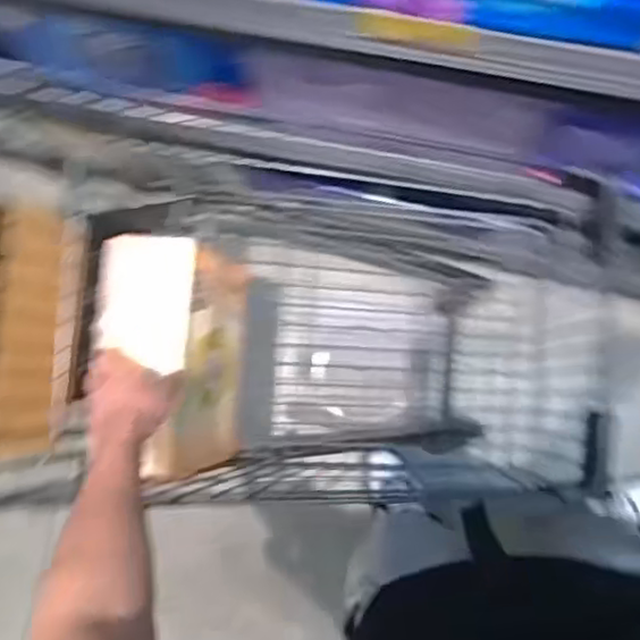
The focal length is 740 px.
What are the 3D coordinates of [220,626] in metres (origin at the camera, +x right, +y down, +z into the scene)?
(-0.192, 0.563, 1.340)

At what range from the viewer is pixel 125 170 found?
0.98 m

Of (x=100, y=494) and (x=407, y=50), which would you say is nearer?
(x=100, y=494)

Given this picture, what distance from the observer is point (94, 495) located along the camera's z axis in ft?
1.74

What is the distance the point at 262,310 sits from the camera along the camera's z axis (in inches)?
47.84

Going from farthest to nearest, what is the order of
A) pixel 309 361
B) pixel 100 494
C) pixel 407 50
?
1. pixel 309 361
2. pixel 407 50
3. pixel 100 494

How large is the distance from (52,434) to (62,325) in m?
0.12

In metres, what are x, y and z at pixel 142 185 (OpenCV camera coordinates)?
(-0.252, -0.186, 0.998)

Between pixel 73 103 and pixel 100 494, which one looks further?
pixel 73 103

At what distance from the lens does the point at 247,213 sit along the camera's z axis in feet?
3.45

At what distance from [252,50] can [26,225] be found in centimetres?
29.3

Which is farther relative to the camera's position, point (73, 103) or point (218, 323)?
point (218, 323)

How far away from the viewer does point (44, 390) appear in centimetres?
76.7

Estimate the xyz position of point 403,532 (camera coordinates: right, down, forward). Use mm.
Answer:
(77, 212, 746)

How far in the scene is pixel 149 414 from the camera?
25.38 inches

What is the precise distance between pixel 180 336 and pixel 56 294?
143 millimetres

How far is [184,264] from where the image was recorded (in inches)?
31.47

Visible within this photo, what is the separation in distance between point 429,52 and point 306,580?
38.88 inches

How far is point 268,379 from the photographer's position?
1.24 meters

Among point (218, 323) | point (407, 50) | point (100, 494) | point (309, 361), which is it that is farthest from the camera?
point (309, 361)

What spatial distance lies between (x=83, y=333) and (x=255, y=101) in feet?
1.06

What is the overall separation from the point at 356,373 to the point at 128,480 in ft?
3.08

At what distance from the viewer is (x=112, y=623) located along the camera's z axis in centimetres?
42.0
